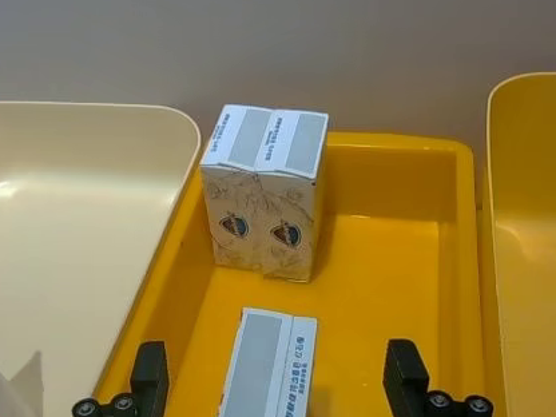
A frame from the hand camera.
nearest to cam (the point at (x=135, y=340)|the point at (x=376, y=141)):
The point at (x=135, y=340).
the point at (x=18, y=83) observed depth:
16 in.
sensor-to-point at (x=334, y=274) distance:
15 in.
far object the point at (x=326, y=95) vs the point at (x=10, y=106):
The point at (x=10, y=106).
d(the point at (x=376, y=141), the point at (x=10, y=106)):
12 in.
the point at (x=107, y=23) depth from viewpoint:
14 in.
3D distance between the point at (x=334, y=274) and the point at (x=326, y=95):
5 in.
